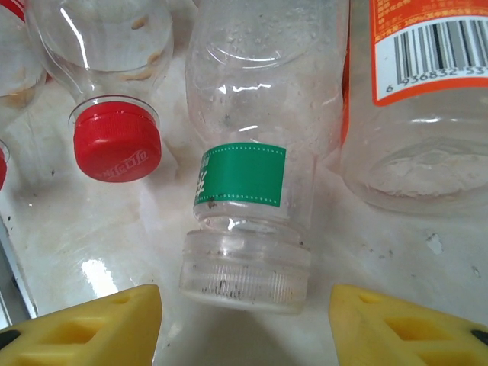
Query: Need depth of the green-banded bottle at (242, 174) from the camera. Tell me briefly.
Result: About 86 millimetres.
Query: What's the z-distance of the red cap at (115, 141) from the camera? Tell me briefly.
Result: It's about 99 millimetres away.
Query: Would a ruler show the red cap at (115, 141) as wider than 66 millimetres? Write 1 for yes and 0 for no.
Result: 0
